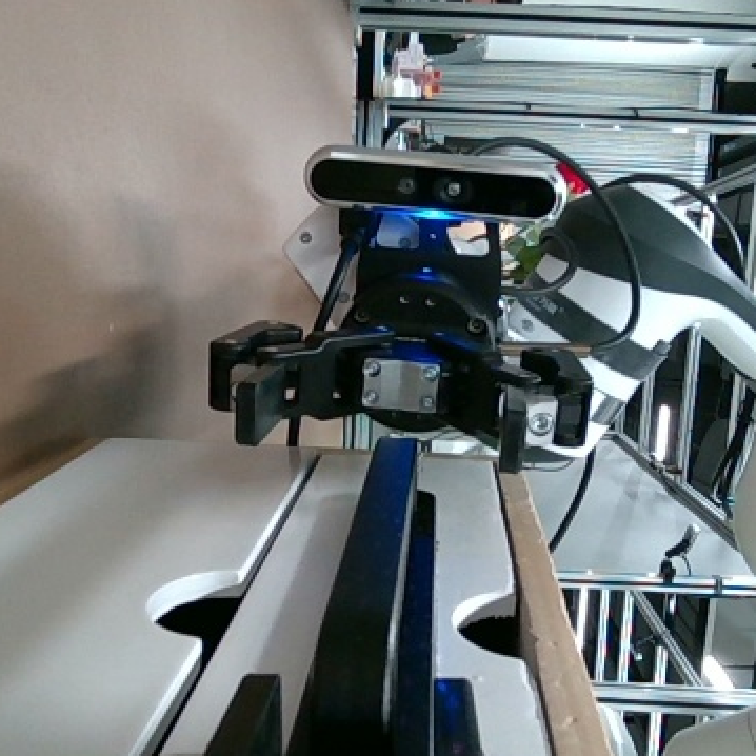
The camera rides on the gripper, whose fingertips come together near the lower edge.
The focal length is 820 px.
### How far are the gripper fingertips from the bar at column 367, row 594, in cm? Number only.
2.7

